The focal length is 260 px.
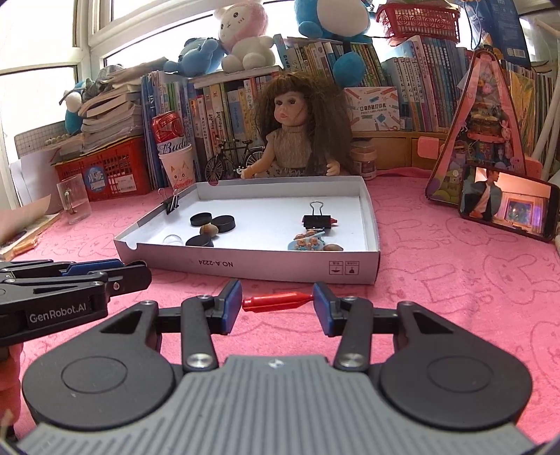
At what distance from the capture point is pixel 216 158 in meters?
0.590

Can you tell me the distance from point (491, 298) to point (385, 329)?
0.583ft

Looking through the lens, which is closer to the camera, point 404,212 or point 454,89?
point 404,212

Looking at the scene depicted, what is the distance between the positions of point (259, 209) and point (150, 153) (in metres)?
0.380

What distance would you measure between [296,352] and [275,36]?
611 millimetres

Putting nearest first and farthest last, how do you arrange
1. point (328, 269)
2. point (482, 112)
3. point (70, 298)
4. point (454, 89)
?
point (70, 298)
point (328, 269)
point (482, 112)
point (454, 89)

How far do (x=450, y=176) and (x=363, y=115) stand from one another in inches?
9.53

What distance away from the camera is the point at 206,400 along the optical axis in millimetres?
43

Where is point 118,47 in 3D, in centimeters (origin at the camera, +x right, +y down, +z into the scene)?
(-57.8, -64.3, 65.8)

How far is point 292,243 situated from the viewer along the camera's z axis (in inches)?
10.97

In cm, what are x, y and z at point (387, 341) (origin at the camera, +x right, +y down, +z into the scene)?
(7.9, 8.5, 16.1)

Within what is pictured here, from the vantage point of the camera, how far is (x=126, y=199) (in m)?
0.601

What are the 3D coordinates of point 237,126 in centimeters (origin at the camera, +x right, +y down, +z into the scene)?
(-9.2, -23.1, 58.9)

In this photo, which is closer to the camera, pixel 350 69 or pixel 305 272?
pixel 305 272

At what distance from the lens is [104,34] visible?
0.615 meters

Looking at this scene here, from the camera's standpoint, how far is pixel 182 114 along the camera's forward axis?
1.861ft

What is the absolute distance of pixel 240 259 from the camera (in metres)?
0.239

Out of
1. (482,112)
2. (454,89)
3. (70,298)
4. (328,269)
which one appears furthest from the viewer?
(454,89)

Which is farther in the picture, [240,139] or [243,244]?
[240,139]

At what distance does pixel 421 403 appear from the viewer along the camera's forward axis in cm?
3.8

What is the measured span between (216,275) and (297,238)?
97 mm

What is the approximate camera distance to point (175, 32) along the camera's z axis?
0.643 metres

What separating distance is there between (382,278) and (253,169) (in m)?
0.322
